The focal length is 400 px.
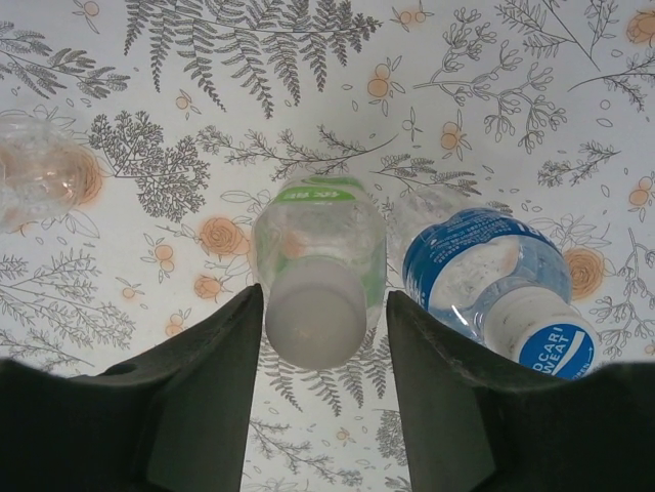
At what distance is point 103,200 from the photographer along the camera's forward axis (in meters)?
0.273

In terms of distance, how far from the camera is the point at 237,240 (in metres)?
0.281

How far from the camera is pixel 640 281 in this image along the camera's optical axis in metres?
0.291

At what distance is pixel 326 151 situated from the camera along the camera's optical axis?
0.871 ft

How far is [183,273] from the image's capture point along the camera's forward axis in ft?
0.943

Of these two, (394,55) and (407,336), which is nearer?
(407,336)

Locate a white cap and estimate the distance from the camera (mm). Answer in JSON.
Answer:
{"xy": [315, 326], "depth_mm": 123}

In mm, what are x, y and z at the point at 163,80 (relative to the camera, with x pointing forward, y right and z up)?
(253, -105, 104)

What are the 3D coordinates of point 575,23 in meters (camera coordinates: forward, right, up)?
(0.246, 0.152, 0.137)

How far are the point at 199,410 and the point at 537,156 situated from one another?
268mm

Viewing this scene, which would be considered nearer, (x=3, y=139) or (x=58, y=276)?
(x=3, y=139)

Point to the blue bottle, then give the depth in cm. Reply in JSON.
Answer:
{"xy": [472, 261], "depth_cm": 16.0}

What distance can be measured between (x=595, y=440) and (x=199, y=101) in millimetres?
268

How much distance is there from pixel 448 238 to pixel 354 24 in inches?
6.05

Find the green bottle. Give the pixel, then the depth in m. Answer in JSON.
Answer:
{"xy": [319, 220], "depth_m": 0.163}

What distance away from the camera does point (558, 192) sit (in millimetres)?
274

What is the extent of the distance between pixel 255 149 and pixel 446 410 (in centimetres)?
22.4

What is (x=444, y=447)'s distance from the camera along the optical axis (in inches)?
2.94

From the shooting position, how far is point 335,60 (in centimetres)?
25.1

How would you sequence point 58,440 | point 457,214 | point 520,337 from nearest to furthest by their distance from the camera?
point 58,440 → point 520,337 → point 457,214
